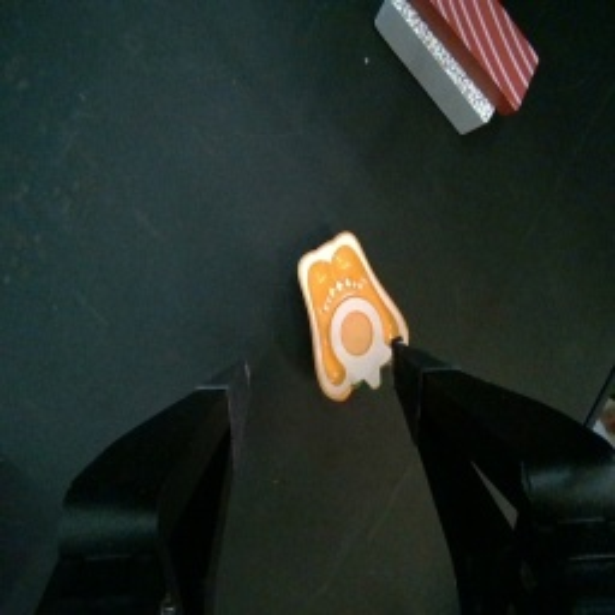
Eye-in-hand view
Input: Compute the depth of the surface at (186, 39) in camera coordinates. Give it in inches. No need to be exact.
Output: About 7 inches
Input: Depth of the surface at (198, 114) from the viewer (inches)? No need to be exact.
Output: About 7 inches
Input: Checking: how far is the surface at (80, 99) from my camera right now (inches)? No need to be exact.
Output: About 7 inches
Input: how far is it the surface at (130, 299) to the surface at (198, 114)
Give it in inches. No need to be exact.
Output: About 3 inches
